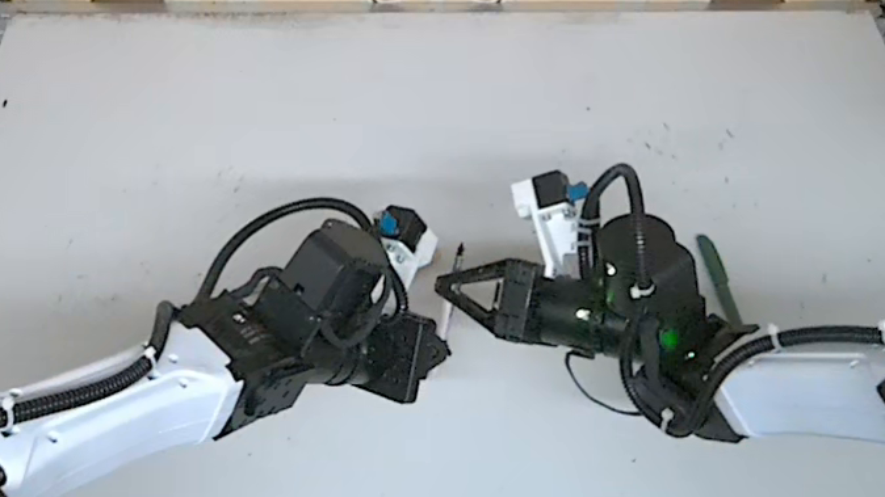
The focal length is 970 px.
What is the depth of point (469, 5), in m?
1.254
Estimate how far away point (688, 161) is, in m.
1.078
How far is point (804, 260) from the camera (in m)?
0.986
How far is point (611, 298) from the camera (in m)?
0.722
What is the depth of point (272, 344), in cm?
64.1
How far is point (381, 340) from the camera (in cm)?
74.3
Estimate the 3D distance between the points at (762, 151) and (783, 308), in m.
0.203
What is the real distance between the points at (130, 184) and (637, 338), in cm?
58.9
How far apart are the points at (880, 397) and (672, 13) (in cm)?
77.9
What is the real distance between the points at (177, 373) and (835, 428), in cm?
39.2
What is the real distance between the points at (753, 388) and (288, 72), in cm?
70.6
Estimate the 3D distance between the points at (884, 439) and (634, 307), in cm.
20.4
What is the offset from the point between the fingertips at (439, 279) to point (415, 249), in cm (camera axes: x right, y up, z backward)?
-2.4, 3.9, 8.0
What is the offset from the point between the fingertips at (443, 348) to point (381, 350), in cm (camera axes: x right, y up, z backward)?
-5.4, 2.4, 10.4
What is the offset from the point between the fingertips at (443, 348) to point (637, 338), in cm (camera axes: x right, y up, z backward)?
13.5, 3.9, 12.8
